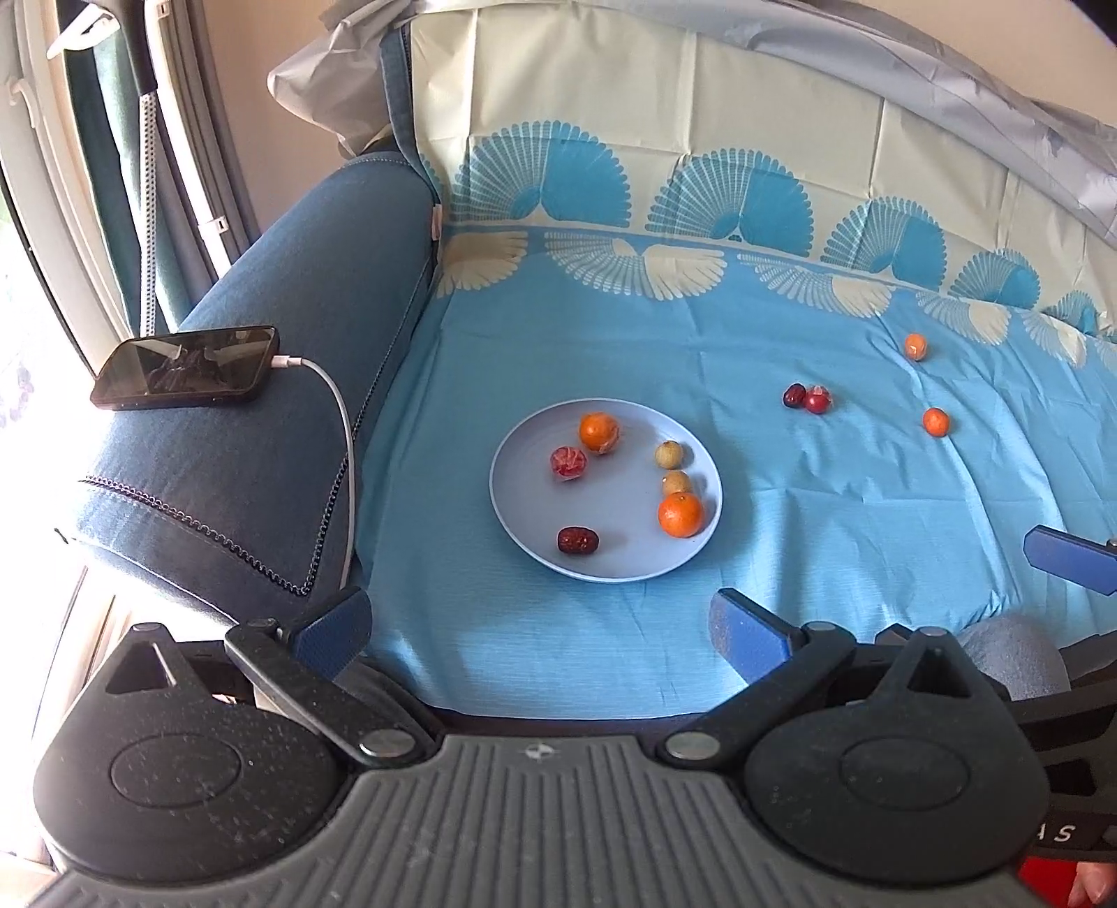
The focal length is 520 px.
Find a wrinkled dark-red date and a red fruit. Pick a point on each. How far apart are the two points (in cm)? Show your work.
Wrinkled dark-red date: pixel (576, 540), depth ≈ 40.8 cm
Red fruit: pixel (816, 401), depth ≈ 52.2 cm
Difference in the image plane ≈ 30.8 cm
Depth difference = 52.2 − 40.8 = 11.4 cm
Straight-line distance = √(difference in the image plane² + depth difference²) = √(30.8² + 11.4²) = 32.8 cm
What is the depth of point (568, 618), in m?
0.39
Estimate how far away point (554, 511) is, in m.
0.44
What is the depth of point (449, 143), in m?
0.64
